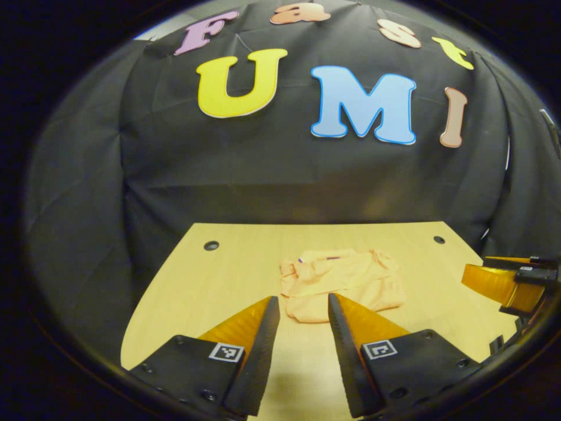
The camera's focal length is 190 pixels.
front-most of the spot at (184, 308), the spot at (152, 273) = spot at (184, 308)
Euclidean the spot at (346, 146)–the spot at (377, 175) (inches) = 7.4
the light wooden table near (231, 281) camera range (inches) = 21.1
